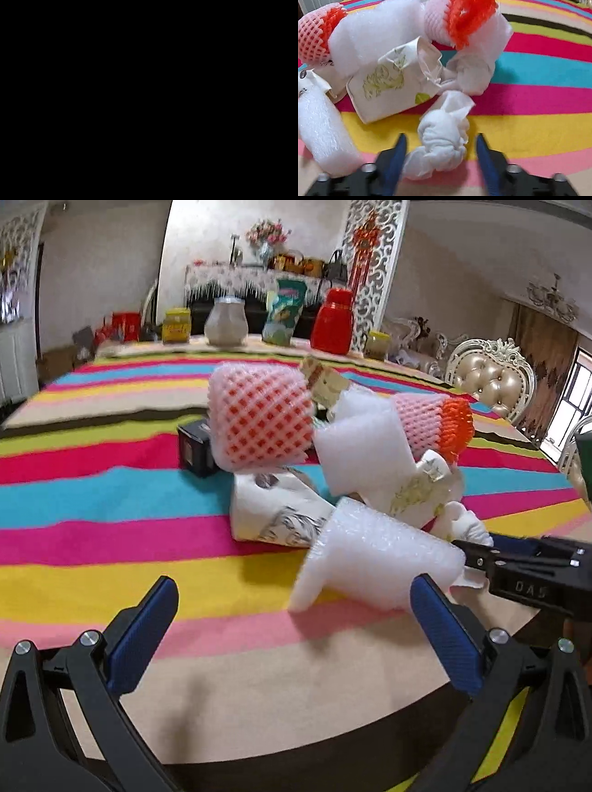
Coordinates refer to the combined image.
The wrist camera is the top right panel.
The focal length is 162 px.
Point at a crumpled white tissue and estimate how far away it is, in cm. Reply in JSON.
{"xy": [443, 134], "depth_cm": 10.5}
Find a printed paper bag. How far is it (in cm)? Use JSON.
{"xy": [388, 84], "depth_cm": 13.7}
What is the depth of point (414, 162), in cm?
10.3
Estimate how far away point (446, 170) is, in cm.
10.9
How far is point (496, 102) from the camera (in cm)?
16.0
